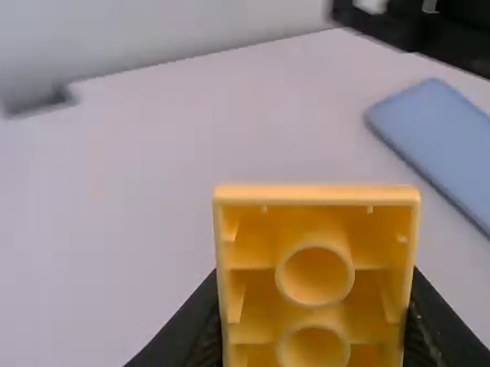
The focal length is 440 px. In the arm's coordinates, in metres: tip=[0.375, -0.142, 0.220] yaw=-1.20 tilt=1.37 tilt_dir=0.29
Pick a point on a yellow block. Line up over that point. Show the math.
Yellow block: pixel (315, 305)
Where the gripper would land: (313, 287)
Error right in the image: about -0.005 m
Error up in the image: about -0.012 m
Image right, in the arm's axes = (cos(yaw), sin(yaw)) = (cos(-1.20), sin(-1.20)) = (0.362, -0.932)
Image up, in the arm's axes = (-sin(yaw), cos(yaw)) = (0.932, 0.362)
Move = error right * image right + error up * image up = -0.005 * (0.362, -0.932) + (-0.012) * (0.932, 0.362) = (-0.013, 0.000) m
Target = tip + move = (0.375, -0.142) + (-0.013, 0.000) = (0.362, -0.142) m
Distance to move = sqrt((-0.013)^2 + 0.000^2) = 0.013 m
Lined up before the move (within 0.02 m)? 0.013 < 0.02, so yes
